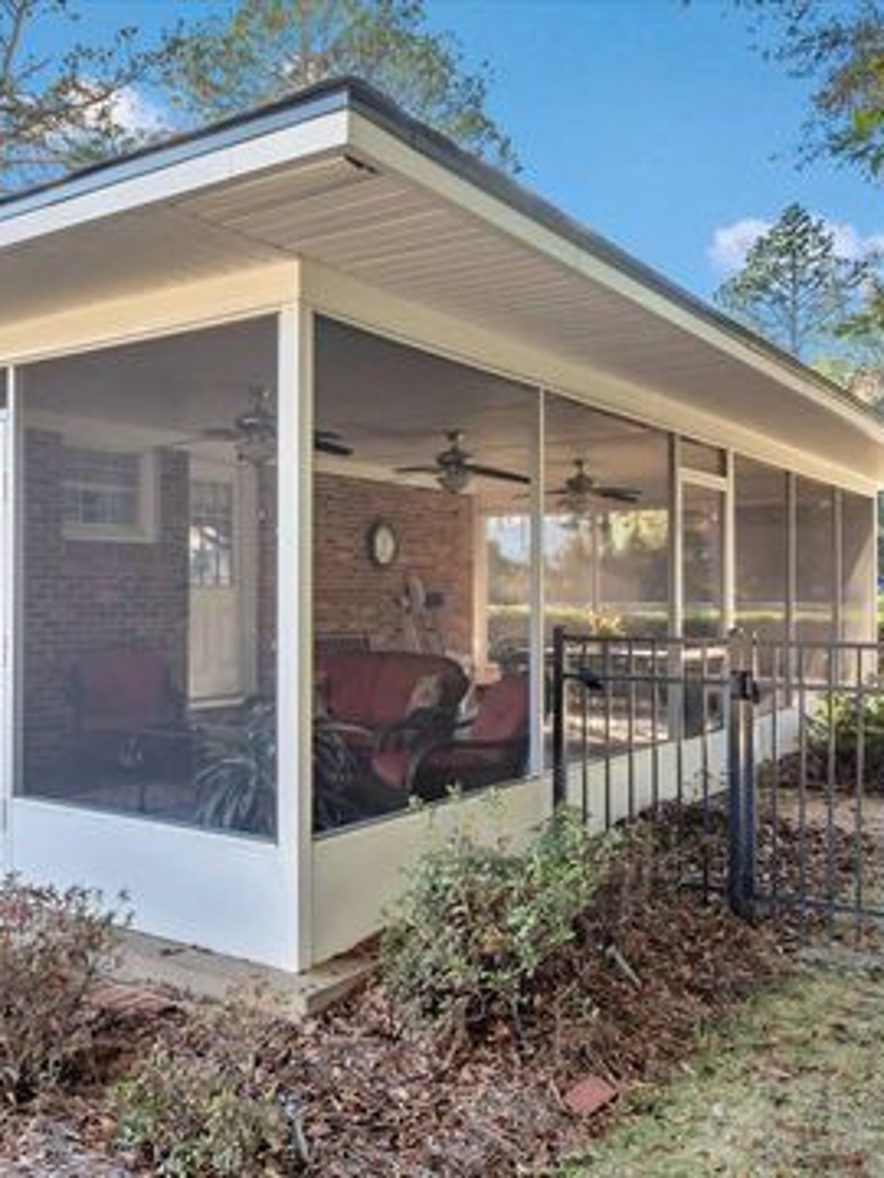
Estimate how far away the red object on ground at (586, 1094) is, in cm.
304.9
